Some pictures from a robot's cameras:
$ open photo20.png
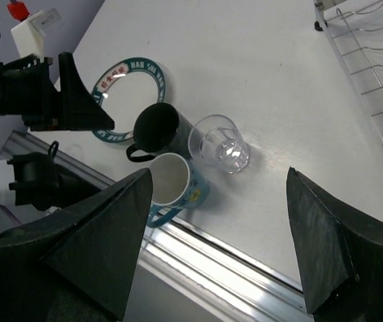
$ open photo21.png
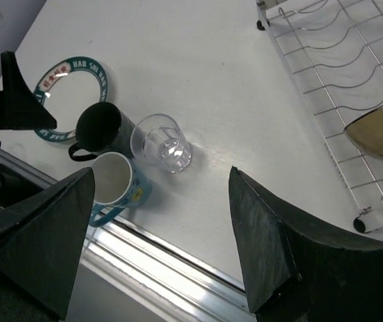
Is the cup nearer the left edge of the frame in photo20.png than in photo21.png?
no
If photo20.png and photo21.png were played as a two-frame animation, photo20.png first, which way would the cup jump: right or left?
left
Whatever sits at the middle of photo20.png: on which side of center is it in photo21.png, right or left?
left
